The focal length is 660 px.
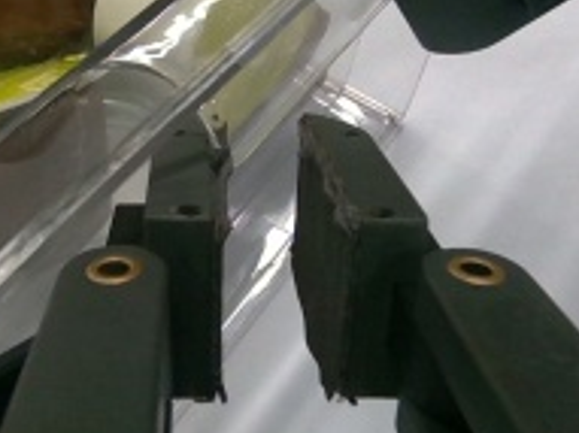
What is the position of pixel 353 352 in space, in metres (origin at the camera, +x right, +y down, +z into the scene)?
(0.007, 0.016, 0.082)

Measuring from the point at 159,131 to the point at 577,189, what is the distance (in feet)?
0.543

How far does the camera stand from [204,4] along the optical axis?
0.362 feet

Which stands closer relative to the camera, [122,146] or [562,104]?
[122,146]

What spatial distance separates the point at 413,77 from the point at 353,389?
17.3 centimetres

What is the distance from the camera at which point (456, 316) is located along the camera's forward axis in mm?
68

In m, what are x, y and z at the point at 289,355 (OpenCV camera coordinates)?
(-0.001, 0.037, 0.180)

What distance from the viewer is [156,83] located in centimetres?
9.9

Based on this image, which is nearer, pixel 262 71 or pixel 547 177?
pixel 262 71

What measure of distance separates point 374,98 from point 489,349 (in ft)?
0.578

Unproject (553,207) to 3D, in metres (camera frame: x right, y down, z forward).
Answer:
(0.081, -0.003, 0.216)

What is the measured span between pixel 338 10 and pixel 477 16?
2.5 centimetres

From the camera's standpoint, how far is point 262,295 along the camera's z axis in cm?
18.8

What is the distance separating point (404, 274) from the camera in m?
0.080

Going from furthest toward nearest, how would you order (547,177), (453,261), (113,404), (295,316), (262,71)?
(547,177), (295,316), (262,71), (453,261), (113,404)

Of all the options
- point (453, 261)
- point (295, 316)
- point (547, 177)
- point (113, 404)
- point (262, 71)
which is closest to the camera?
point (113, 404)

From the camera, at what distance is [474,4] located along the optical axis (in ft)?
0.397

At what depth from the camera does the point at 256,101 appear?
11.3 cm

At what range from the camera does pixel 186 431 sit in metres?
0.166

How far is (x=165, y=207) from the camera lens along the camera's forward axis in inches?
3.17

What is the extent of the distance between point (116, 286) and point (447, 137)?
17.6cm

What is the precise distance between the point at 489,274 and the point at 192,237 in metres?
0.034

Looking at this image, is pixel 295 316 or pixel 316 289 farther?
pixel 295 316
